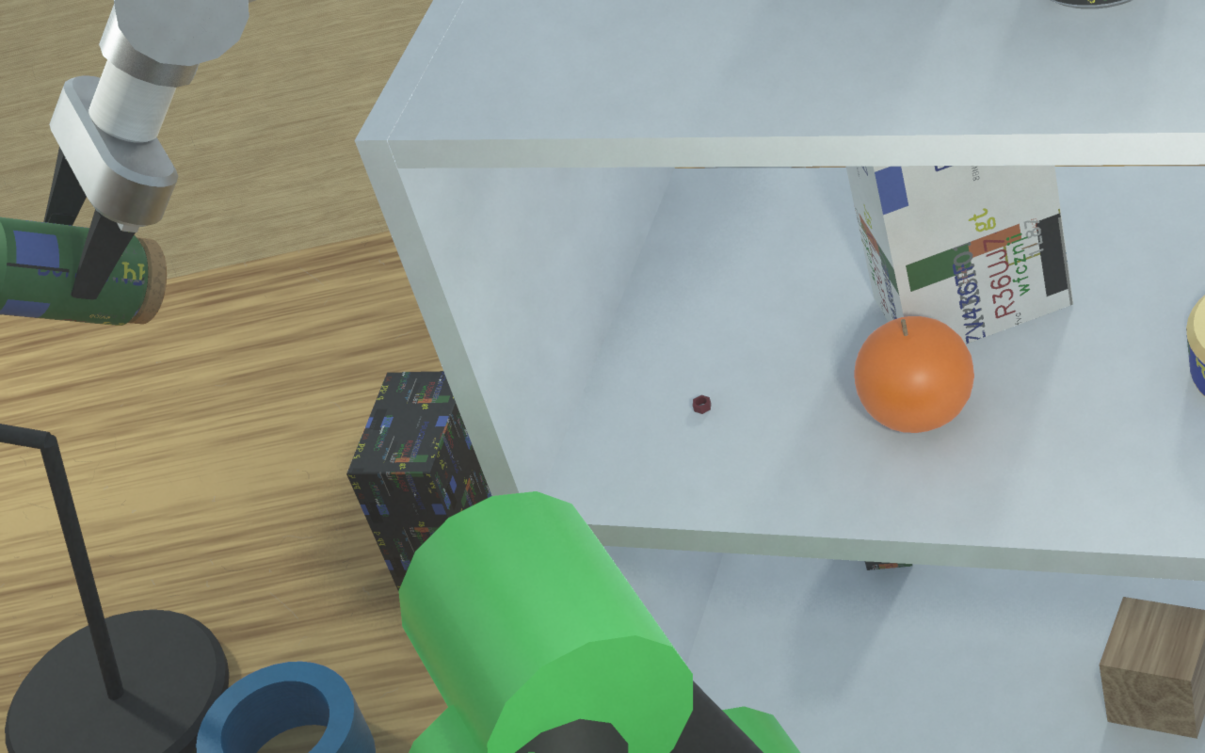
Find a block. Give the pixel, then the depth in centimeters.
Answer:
(1155, 667), 138.0 centimeters

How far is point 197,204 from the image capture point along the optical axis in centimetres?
349.7

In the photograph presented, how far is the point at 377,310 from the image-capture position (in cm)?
192.5

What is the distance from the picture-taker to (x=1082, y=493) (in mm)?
1205

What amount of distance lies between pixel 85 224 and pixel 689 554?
218.8 cm

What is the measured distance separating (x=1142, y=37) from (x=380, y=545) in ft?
2.446

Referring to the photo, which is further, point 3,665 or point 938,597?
point 3,665

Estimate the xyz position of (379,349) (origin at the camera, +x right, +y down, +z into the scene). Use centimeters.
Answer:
(-18.1, -2.2, 188.7)

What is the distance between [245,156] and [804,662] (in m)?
2.214

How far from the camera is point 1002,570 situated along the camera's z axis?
1.536 meters

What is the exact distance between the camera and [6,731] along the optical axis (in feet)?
5.413

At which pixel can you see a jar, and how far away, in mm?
(53,272), 1647 mm

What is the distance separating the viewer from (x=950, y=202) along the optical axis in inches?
48.85

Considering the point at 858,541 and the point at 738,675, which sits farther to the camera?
the point at 738,675

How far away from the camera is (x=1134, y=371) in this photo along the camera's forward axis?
1261mm

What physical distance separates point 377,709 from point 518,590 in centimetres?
57.2

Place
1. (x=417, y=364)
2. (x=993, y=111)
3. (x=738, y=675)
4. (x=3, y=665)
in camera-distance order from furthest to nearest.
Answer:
1. (x=417, y=364)
2. (x=3, y=665)
3. (x=738, y=675)
4. (x=993, y=111)

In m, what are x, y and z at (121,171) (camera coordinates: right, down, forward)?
(-0.327, -0.139, 1.582)

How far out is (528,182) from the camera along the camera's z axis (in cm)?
127.2
